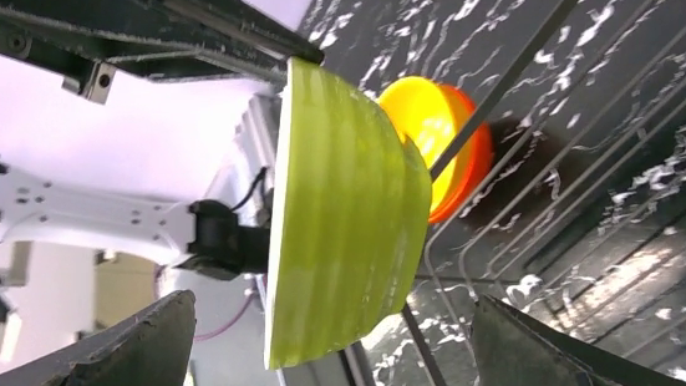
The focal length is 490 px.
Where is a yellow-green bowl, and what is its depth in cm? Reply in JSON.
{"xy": [352, 186], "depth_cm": 13.1}
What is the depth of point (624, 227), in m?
0.307
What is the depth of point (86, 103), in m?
0.755
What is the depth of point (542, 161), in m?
0.362
